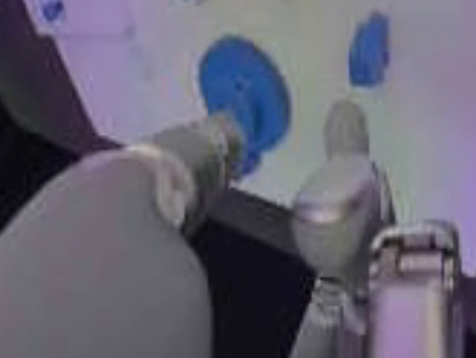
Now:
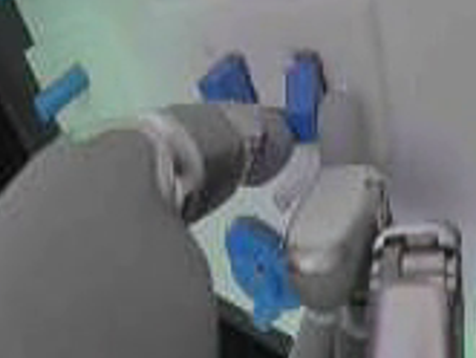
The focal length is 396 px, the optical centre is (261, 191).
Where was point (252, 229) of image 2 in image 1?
[232, 43]
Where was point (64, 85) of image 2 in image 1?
out of view
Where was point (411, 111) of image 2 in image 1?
out of view
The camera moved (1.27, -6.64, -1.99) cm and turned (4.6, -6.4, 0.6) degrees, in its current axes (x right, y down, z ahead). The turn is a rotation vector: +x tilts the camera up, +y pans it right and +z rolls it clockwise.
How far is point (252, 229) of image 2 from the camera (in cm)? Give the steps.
Match in image 1: (232, 43)
Lens distortion: too large to triangulate
Estimated depth ≈ 23.7 cm
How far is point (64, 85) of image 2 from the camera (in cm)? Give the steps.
Match in image 1: out of view, so can't triangulate
Estimated depth ≈ 24.7 cm
